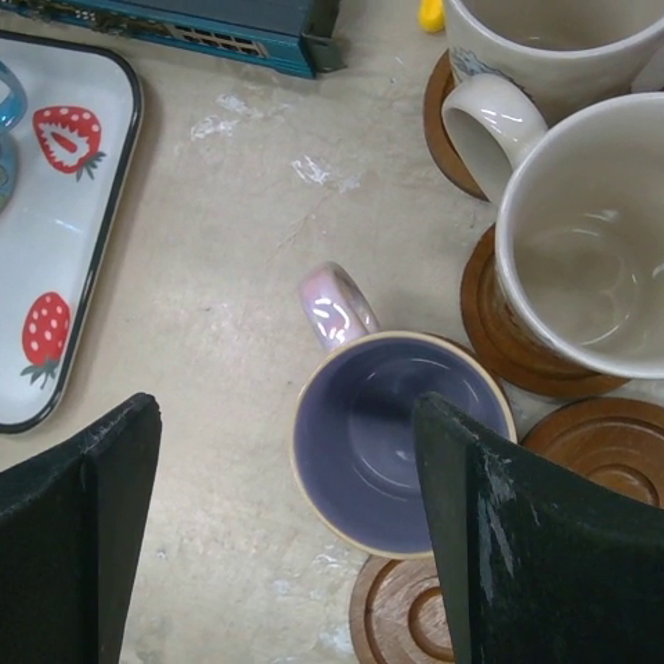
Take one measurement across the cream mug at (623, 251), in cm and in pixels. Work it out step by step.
Actual span ≈ 9.1 cm
Endpoints: (612, 374), (639, 95)
Span in pixels = √((639 - 612)² + (374 - 95)²) = 280 px
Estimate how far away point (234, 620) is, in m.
0.370
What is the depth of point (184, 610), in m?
0.379
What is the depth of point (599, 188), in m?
0.257
